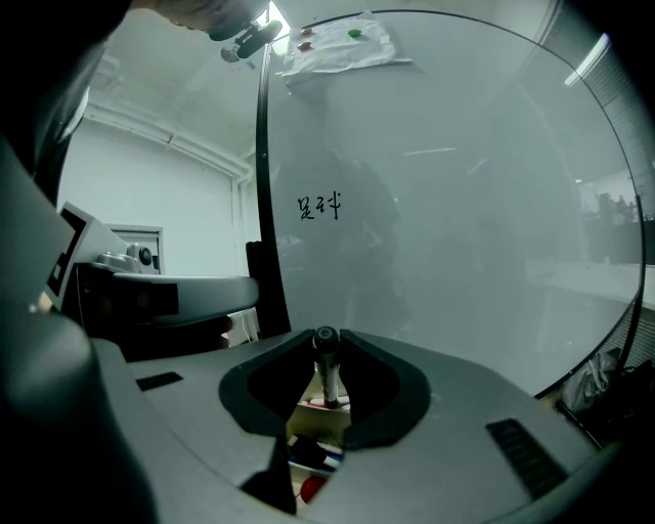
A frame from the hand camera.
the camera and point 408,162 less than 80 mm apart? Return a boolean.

false

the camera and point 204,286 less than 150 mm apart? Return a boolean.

true

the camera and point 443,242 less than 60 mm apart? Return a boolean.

false

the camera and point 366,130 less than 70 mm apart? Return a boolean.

false

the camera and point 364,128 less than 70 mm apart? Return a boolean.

false

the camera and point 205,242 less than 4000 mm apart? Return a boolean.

true

